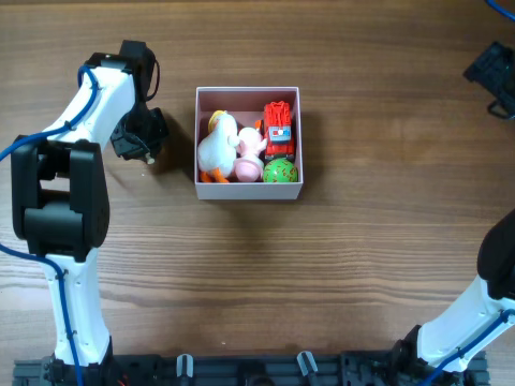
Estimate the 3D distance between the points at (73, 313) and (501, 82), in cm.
68.1
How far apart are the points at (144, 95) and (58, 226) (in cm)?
27.1
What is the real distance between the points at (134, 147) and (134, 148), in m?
0.002
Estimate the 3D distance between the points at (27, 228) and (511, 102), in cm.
70.0
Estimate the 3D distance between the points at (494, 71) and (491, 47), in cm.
4.5
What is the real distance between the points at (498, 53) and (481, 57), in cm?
2.5
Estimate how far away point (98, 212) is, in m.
0.551
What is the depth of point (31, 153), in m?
0.524
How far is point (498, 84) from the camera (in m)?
0.739
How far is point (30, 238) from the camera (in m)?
0.553
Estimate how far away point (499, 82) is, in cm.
73.3
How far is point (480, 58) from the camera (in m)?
0.772
